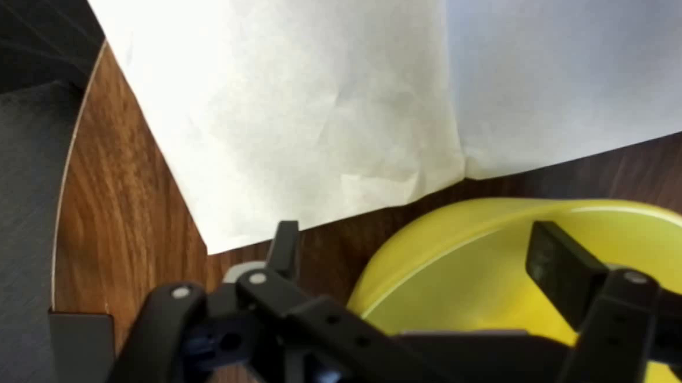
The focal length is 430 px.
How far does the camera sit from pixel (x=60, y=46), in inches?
41.8in

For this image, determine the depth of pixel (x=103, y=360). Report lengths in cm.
20.7cm

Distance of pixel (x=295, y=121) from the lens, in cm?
17.3cm

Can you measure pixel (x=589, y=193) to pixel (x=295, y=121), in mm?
149mm

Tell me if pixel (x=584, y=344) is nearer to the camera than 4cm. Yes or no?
no

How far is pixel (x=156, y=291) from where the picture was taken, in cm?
10.7cm

